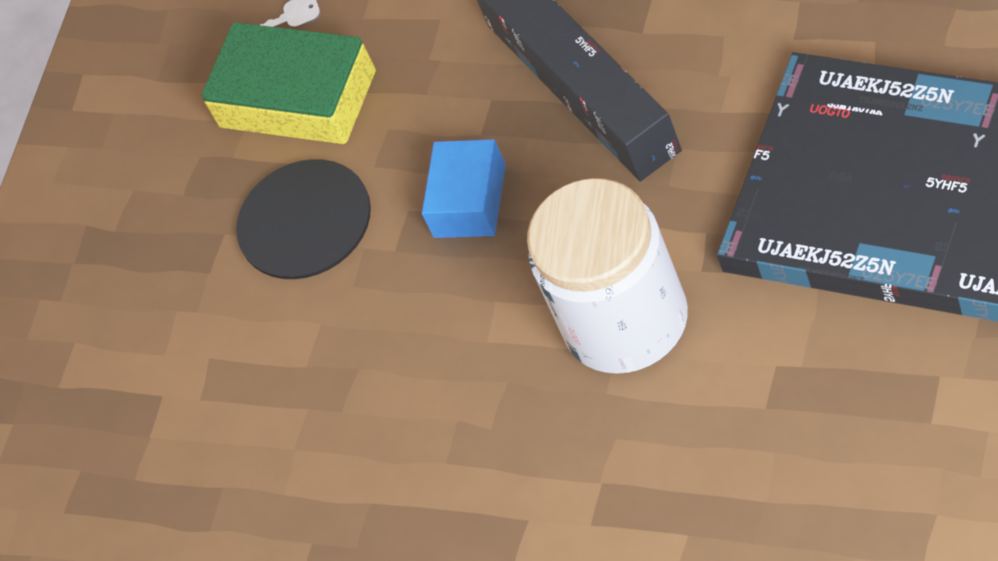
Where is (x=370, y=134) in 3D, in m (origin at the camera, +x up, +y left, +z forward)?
(0.104, 0.092, 2.116)

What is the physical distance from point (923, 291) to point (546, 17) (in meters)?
0.348

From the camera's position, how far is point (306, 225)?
2.082 m

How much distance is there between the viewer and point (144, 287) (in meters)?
2.095

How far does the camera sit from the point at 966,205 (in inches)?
75.99

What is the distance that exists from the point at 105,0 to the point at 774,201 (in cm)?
58.0

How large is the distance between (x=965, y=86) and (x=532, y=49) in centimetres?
30.1

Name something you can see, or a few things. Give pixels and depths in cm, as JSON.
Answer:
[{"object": "block", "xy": [464, 188], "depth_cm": 202.8}, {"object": "key", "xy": [297, 14], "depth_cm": 218.9}]

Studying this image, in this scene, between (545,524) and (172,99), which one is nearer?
(545,524)

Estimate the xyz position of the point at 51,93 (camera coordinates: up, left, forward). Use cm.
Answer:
(14.0, 33.4, 221.3)

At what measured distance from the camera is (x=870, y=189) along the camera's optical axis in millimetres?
1955

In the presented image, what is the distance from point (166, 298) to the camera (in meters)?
2.085

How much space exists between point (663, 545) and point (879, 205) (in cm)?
27.0

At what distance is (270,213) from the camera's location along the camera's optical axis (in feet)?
6.877

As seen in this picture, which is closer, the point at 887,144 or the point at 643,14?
the point at 887,144

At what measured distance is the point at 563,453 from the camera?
1.935 meters

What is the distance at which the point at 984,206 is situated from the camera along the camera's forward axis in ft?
6.320
